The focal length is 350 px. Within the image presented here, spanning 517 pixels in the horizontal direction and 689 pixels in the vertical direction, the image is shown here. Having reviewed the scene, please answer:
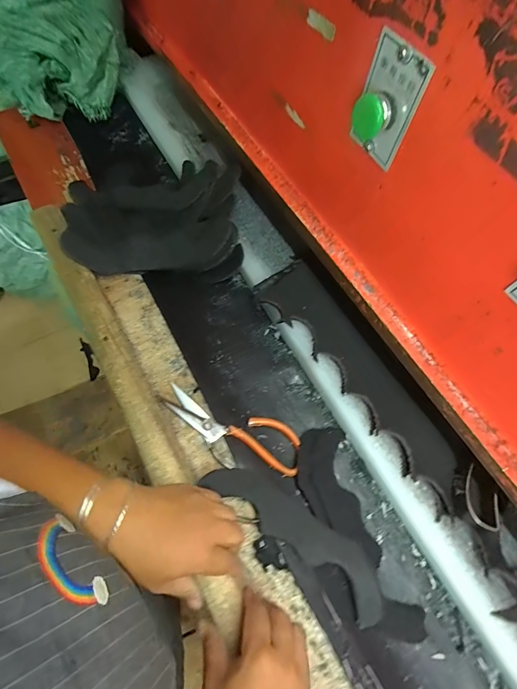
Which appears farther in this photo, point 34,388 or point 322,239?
point 34,388

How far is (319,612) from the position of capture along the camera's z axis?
37.1 cm

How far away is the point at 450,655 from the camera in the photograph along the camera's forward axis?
0.38 meters

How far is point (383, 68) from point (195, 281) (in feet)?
1.12

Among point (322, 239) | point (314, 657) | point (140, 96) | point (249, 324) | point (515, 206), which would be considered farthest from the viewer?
point (140, 96)

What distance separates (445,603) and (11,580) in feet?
1.42

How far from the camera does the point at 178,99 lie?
0.62 metres

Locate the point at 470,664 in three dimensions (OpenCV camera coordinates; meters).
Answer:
(0.225, 0.340, 0.372)

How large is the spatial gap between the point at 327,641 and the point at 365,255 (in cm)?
42.7

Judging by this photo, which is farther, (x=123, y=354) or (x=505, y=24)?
(x=123, y=354)

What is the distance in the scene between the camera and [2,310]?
4.958 ft

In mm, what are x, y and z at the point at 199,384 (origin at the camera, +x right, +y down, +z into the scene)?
(-78, 53, 466)

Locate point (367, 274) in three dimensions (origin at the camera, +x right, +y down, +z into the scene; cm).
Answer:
(13.5, -8.7, 43.4)

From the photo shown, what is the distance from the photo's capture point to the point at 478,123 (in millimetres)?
249

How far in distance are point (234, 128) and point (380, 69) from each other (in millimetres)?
297

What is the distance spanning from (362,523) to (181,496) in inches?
8.86

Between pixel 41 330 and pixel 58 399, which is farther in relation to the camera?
pixel 41 330

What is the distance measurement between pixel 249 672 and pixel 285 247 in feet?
1.59

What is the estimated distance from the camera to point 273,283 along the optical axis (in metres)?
0.51

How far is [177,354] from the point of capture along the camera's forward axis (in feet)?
1.57

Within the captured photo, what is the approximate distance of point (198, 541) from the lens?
1.019 ft

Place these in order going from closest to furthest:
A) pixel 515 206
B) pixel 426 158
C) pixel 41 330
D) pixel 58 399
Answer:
pixel 515 206 < pixel 426 158 < pixel 58 399 < pixel 41 330

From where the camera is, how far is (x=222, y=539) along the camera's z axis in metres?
0.33
